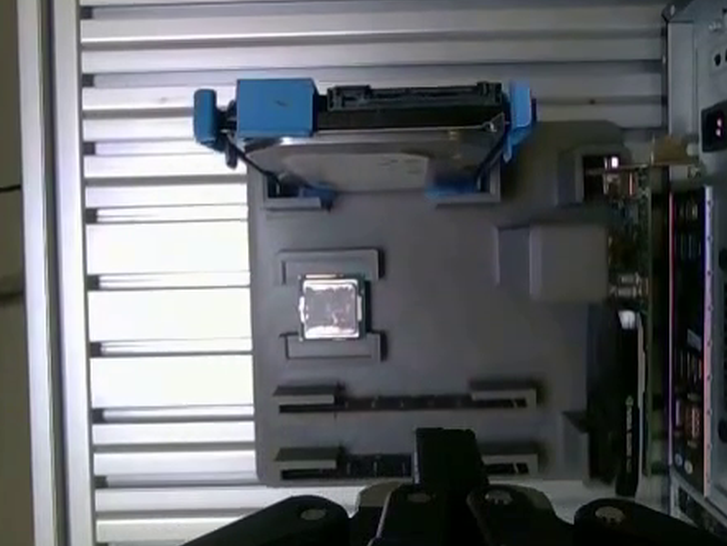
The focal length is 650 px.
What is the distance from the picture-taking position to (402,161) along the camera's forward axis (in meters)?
0.27

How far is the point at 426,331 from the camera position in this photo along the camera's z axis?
371 millimetres

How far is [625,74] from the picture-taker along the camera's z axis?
0.37 meters

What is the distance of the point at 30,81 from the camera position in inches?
15.06

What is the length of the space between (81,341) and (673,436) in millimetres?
344

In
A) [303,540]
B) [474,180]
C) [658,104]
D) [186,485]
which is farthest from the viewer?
[186,485]

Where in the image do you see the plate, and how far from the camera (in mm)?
[415, 290], 371 mm

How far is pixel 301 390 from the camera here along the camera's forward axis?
0.36 m

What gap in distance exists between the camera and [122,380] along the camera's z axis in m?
0.39

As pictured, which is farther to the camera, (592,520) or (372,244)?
(372,244)

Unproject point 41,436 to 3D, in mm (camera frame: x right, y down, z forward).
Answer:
(-189, 96, 394)

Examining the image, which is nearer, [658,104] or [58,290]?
[658,104]

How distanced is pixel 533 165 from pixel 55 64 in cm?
28.5

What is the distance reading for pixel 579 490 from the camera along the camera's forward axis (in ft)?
1.24

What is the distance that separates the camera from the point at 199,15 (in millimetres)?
378

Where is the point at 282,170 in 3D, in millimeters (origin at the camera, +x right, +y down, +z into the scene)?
(-36, -46, 288)

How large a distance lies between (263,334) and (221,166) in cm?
10.1

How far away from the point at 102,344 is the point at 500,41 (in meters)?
0.29
